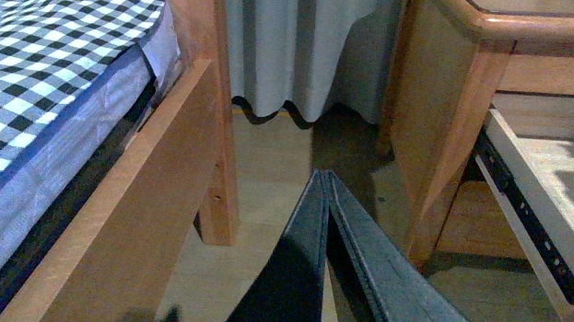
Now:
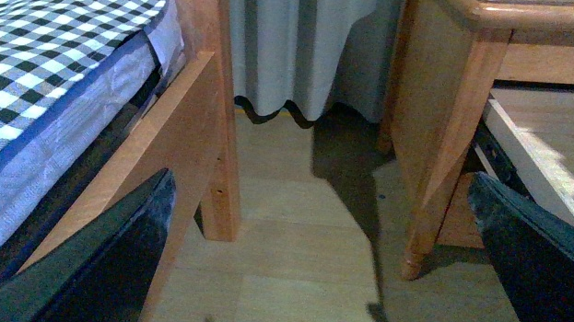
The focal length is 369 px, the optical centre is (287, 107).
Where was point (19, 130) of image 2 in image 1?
[7, 161]
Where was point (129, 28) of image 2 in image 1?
[122, 42]
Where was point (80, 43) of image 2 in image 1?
[72, 62]
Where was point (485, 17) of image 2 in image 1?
[487, 29]
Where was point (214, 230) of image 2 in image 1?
[212, 235]
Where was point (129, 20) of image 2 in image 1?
[122, 34]
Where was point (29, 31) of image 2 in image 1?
[19, 50]
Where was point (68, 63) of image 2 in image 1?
[59, 84]
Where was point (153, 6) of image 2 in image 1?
[147, 18]
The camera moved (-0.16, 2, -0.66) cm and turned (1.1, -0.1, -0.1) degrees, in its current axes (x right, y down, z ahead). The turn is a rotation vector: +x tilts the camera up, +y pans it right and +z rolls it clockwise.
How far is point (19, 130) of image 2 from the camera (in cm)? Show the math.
Match in image 1: (7, 161)
Lens distortion: small
Without the rotation = (7, 161) rotated by (-1.1, 0.1, 0.1) degrees = (7, 168)
Shift in y = 168 - 130 = 38 px
Pixels from centre = 168 - 107 = 61 px
Depth = (focal length · move down - pixels from centre · move ahead) / shift = (369 · 2 - 61 · (-0.66)) / 38 = (738 - (-40.26)) / 38 = 778.26 / 38 = 20.5 cm
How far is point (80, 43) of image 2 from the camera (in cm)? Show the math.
Match in image 1: (72, 62)
Lens distortion: small
Without the rotation = (72, 62) rotated by (-1.1, 0.1, 0.1) degrees = (73, 69)
Shift in y = 69 - 43 = 26 px
Pixels from centre = 69 - 107 = -38 px
Depth = (focal length · move down - pixels from centre · move ahead) / shift = (369 · 2 - (-38) · (-0.66)) / 26 = (738 - 25.08) / 26 = 712.92 / 26 = 27.4 cm
